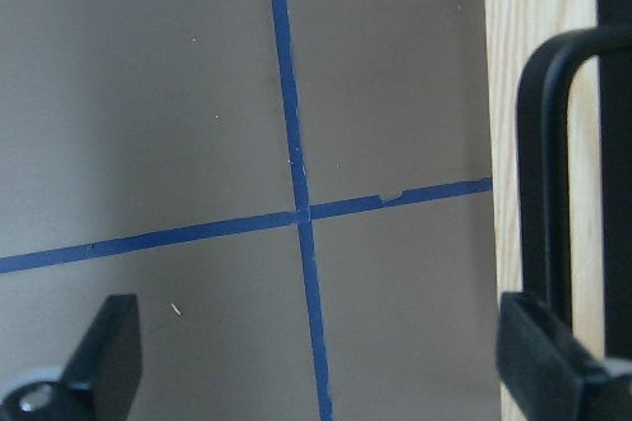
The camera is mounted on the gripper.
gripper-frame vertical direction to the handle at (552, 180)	up
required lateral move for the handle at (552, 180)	right
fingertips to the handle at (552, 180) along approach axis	0.9 in
